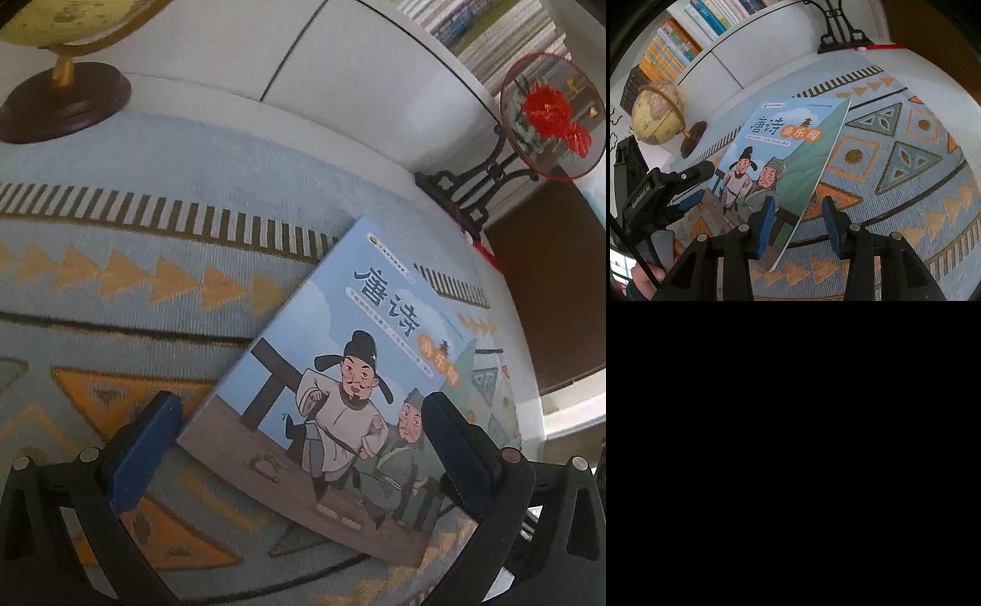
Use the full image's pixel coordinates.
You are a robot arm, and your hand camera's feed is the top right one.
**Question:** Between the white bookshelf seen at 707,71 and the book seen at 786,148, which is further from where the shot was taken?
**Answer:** white bookshelf

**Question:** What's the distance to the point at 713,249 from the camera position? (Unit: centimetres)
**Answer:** 6.0

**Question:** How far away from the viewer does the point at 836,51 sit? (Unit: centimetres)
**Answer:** 26.5

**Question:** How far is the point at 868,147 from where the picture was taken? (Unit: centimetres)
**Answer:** 13.2

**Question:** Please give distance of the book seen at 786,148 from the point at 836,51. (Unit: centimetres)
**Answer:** 29.9

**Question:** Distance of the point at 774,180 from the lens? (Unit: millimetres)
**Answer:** 155

